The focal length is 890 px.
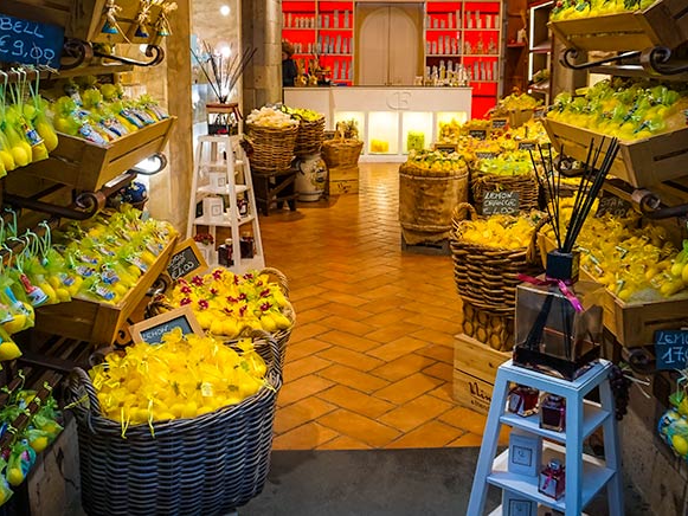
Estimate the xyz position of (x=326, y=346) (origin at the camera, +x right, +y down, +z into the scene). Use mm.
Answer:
(-98, 490, 4938)

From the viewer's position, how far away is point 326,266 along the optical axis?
6760mm

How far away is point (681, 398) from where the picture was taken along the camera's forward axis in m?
2.63

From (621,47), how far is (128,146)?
173 cm

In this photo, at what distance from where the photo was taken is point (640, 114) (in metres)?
2.82

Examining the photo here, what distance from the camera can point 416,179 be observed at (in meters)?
6.87

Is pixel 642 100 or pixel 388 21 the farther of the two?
pixel 388 21

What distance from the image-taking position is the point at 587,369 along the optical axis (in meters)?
2.53

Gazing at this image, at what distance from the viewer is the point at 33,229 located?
9.09 feet

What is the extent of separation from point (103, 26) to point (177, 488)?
1479 millimetres

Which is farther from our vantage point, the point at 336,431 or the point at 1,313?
the point at 336,431

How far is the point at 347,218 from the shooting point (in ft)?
28.6

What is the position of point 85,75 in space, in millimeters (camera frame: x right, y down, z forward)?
(-966, -685, 3358)

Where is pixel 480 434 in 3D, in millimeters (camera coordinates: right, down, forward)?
(584, 759, 3796)

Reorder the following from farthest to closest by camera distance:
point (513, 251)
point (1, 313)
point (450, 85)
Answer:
point (450, 85) > point (513, 251) > point (1, 313)

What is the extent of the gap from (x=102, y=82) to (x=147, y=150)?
601 millimetres

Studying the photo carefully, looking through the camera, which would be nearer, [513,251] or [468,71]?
[513,251]

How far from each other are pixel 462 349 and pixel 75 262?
191 centimetres

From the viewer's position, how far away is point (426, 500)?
10.6 ft

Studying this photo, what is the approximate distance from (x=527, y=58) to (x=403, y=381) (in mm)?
8795

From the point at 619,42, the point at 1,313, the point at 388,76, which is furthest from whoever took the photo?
the point at 388,76

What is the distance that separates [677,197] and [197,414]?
173 centimetres

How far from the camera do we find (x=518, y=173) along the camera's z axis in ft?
21.3
